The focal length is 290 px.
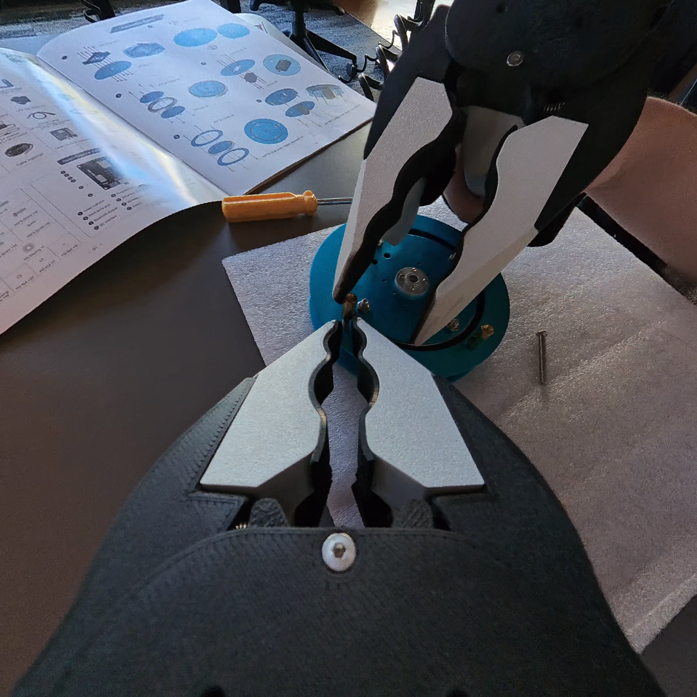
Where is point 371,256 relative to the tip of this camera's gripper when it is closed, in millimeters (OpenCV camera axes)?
(12, -30, -12)

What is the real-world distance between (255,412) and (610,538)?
0.600 feet

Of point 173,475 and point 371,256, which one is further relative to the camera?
point 371,256

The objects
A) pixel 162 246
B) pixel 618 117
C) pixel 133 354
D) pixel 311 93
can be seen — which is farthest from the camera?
pixel 311 93

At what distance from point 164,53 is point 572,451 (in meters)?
0.502

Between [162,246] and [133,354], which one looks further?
[162,246]

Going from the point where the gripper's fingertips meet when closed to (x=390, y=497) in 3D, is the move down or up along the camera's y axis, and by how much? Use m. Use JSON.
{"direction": "down", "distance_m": 0.051}

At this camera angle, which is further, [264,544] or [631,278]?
[631,278]

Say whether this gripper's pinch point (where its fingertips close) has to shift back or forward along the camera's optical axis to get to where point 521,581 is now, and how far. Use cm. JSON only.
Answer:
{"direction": "back", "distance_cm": 10.6}

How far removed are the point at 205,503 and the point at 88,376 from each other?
15.3 cm

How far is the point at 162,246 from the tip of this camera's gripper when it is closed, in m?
0.152

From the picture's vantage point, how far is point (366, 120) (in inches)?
11.95

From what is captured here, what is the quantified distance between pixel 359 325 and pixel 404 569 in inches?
3.52

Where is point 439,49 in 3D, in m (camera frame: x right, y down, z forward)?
(0.039, -0.127, 0.125)

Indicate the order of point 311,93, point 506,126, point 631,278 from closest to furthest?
point 506,126, point 631,278, point 311,93

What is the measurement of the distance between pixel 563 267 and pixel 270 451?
0.258 metres

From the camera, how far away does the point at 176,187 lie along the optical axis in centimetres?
21.7

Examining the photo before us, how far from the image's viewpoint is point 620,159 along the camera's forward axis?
18.4 cm

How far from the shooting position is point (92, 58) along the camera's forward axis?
28.6cm

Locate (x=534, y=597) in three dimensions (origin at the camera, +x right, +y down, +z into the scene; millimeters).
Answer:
(29, 38, 45)

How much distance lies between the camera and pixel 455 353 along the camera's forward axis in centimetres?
15.8

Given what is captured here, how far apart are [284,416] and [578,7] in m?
0.178

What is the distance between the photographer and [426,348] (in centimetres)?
15.9

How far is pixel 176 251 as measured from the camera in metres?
0.206

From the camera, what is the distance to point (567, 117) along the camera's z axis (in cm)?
11.0

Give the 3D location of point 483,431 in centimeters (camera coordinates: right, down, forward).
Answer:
(3.5, 2.2, 7.7)

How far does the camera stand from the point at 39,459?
0.142 meters
